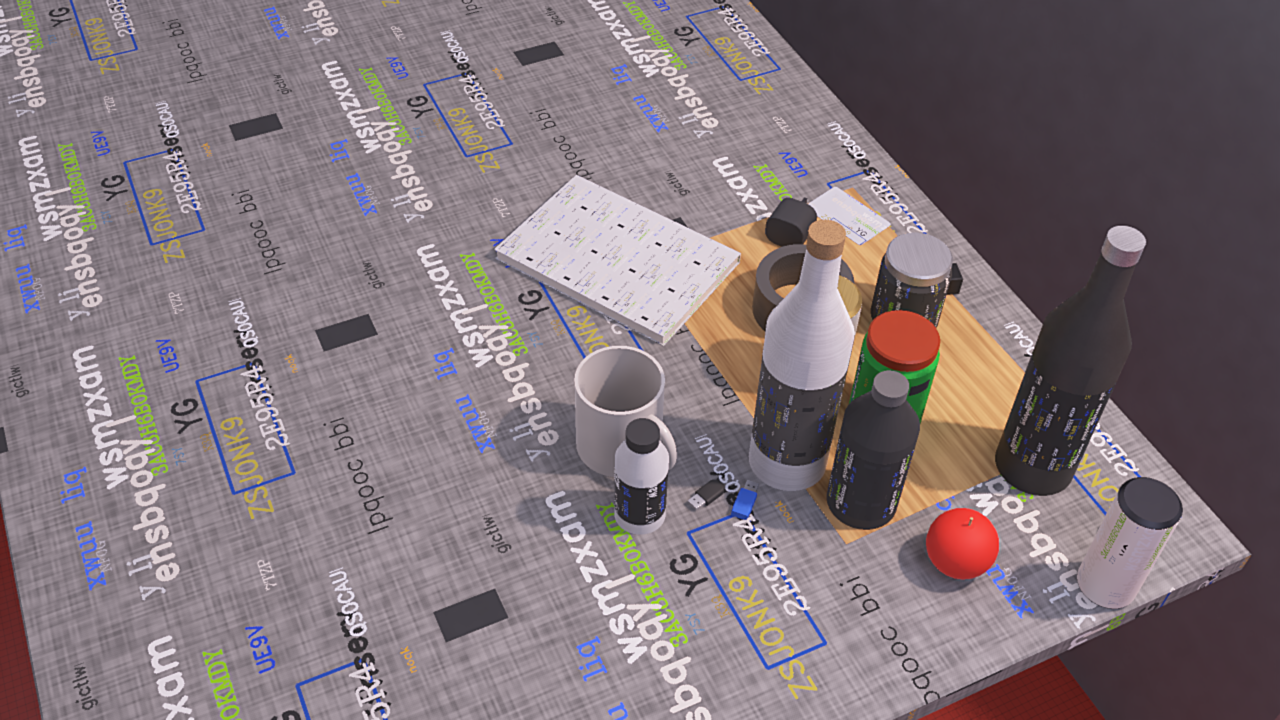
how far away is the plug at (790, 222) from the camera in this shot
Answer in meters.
1.45 m

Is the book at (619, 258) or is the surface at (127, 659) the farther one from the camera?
The book at (619, 258)

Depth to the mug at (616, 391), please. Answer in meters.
1.29 m

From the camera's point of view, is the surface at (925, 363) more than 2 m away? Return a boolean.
False

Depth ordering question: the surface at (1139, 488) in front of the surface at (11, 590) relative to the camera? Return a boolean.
True

